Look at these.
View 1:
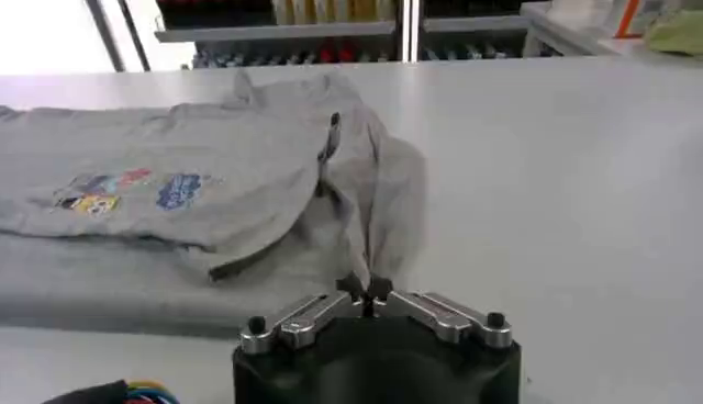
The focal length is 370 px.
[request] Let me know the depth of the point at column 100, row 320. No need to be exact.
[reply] Approx. 0.22 meters
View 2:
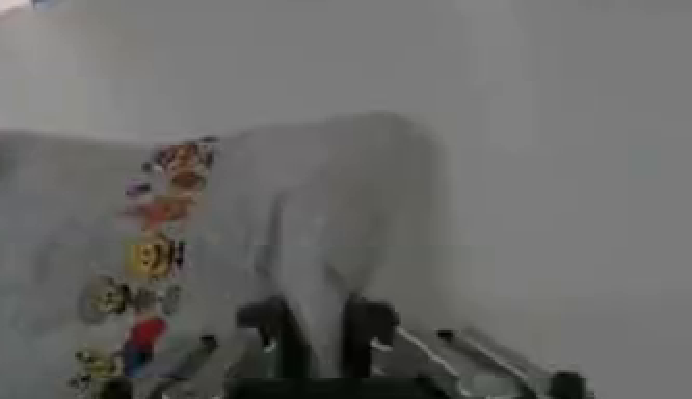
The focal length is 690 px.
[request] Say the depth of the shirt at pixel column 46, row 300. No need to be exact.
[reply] Approx. 0.27 meters
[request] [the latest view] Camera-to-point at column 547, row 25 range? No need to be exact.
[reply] Approx. 0.33 meters
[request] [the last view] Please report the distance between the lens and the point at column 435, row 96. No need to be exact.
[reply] Approx. 0.31 meters
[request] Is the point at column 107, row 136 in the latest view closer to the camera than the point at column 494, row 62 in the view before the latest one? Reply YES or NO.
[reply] YES
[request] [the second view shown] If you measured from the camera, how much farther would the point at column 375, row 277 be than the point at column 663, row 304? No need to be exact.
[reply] Approx. 0.04 meters
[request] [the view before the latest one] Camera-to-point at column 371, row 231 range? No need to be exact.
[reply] Approx. 0.26 meters
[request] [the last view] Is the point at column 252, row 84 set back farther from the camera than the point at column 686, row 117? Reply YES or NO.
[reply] YES
